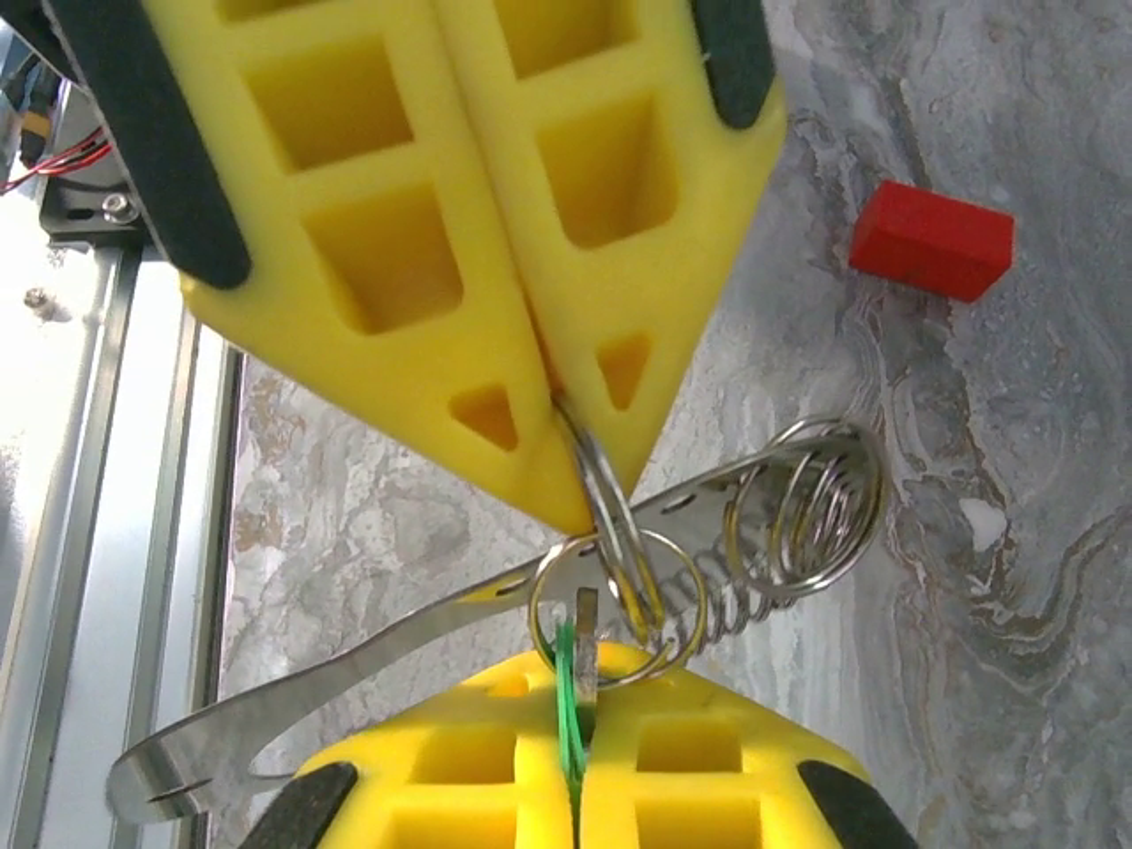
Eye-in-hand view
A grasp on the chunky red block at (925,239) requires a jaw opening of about 1.5 in.
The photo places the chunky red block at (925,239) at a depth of 11.6 in.
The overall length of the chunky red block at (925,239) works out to 2.5 in.
